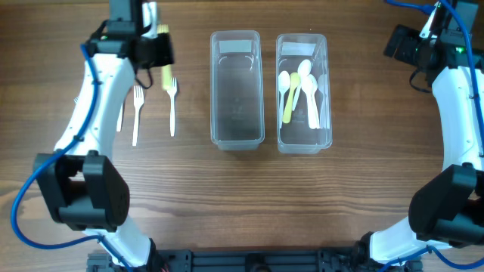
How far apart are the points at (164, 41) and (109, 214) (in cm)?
39.3
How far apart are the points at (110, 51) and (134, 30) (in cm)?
8.3
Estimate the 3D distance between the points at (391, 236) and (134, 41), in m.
0.555
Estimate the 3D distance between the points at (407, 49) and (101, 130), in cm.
60.9
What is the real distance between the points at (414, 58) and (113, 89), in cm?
56.8
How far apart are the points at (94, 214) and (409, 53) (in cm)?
66.1
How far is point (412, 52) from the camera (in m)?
0.700
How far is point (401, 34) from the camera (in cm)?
72.3
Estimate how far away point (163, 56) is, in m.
0.723
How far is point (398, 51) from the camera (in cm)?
71.7
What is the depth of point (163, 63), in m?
0.727
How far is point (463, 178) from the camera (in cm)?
42.1
